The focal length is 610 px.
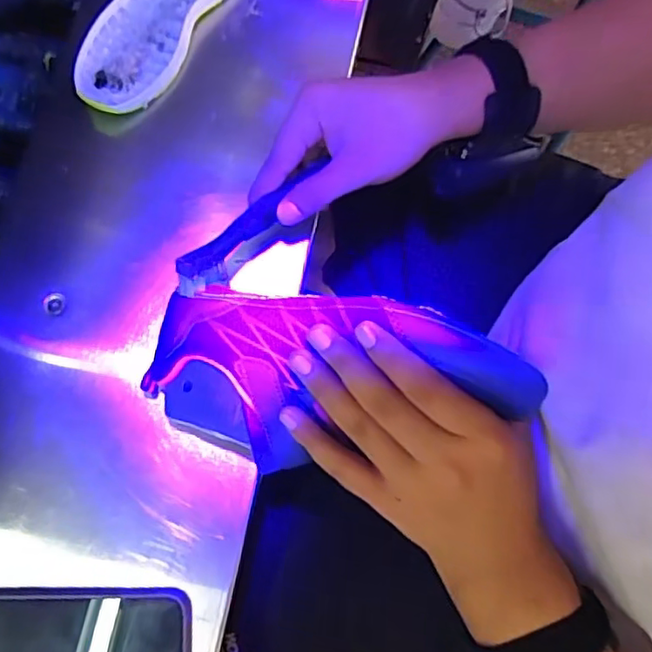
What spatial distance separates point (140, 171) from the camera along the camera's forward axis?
531mm

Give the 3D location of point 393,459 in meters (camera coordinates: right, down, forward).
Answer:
(0.032, 0.067, 0.323)

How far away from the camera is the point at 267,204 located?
403 mm

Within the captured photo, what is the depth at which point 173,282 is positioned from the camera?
563 millimetres

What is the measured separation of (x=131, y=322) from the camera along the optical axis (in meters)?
0.54

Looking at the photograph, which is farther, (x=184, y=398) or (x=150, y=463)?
(x=150, y=463)

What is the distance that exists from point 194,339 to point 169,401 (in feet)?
0.17

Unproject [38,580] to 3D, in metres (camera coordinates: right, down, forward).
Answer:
(-0.207, 0.182, 0.422)

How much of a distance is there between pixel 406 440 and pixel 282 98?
359 mm

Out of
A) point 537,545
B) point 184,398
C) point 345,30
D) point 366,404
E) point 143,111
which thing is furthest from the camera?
point 345,30

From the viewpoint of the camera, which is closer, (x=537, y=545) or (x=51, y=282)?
(x=537, y=545)

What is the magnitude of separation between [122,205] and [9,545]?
295mm

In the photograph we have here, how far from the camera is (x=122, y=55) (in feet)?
1.55

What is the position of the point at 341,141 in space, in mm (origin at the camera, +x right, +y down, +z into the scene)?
(8, -118, 385)

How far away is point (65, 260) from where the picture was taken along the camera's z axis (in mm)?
512

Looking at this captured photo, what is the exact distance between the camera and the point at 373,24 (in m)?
0.65

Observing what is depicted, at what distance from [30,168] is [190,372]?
0.26m

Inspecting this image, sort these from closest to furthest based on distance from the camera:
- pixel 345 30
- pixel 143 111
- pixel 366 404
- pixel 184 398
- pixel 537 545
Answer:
pixel 366 404 → pixel 537 545 → pixel 184 398 → pixel 143 111 → pixel 345 30

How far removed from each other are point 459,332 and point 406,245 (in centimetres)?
30.4

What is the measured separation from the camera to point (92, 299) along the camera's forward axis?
52.0 cm

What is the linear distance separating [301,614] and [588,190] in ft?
1.56

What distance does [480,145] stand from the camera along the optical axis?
419 mm
